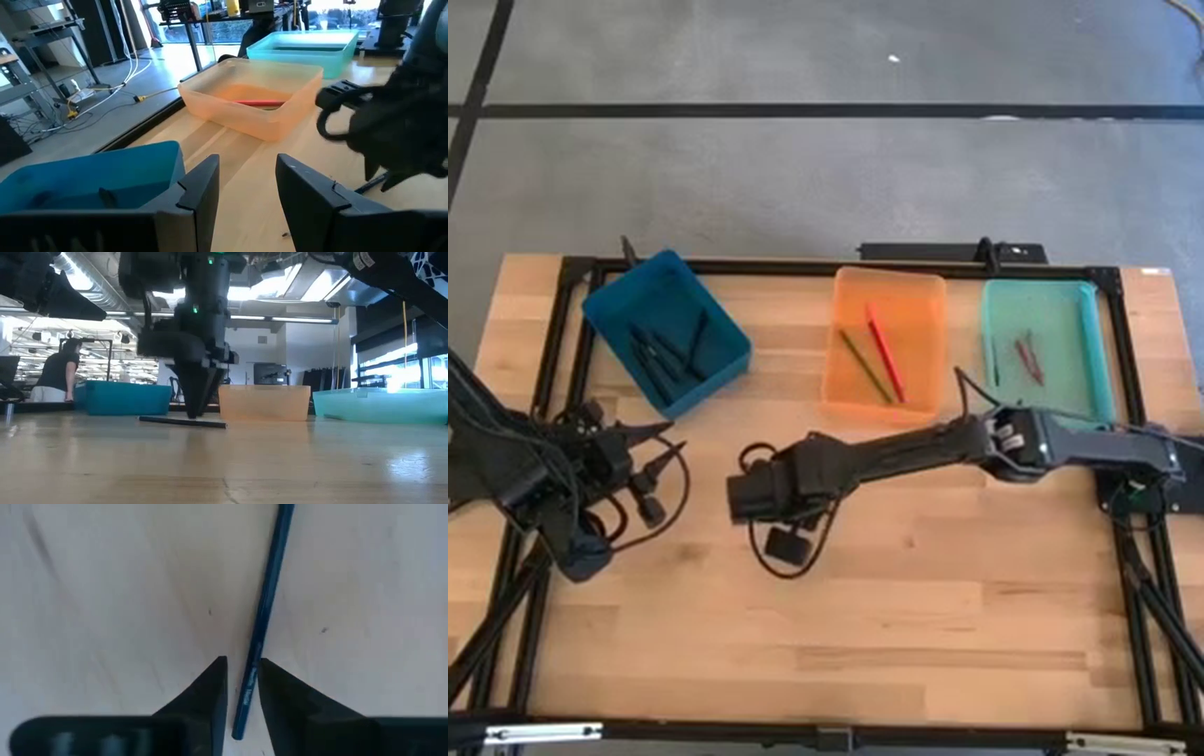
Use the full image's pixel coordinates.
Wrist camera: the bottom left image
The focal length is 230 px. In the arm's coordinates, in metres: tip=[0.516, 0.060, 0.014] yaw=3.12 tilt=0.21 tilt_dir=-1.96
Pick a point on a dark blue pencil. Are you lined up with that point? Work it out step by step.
Dark blue pencil: pixel (262, 615)
Going straight down, the gripper lands at: (240, 660)
Error right in the image: about 0.010 m
Error up in the image: about 0.024 m
Image right, in the arm's axes = (cos(yaw), sin(yaw)) = (cos(3.12), sin(3.12)) = (-1.000, 0.022)
Image up, in the arm's axes = (-sin(yaw), cos(yaw)) = (-0.022, -1.000)
Move = error right * image right + error up * image up = 0.010 * (-1.000, 0.022) + 0.024 * (-0.022, -1.000) = (-0.011, -0.024) m
Goal = tip + move = (0.516, 0.060) + (-0.011, -0.024) = (0.505, 0.036) m
Distance to move = sqrt((-0.011)^2 + (-0.024)^2) = 0.026 m
Lined up (within 0.02 m)? 0.026 >= 0.02, so no
